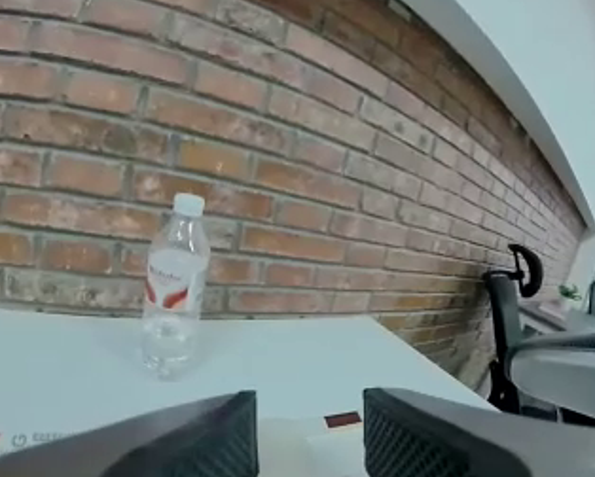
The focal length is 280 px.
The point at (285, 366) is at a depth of 42 centimeters.
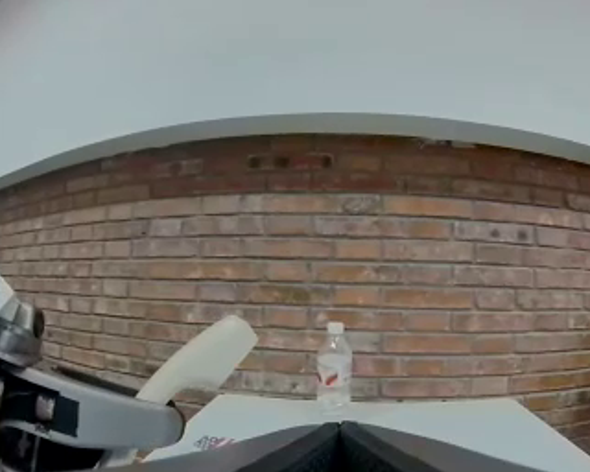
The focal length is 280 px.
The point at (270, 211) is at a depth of 75 centimeters.
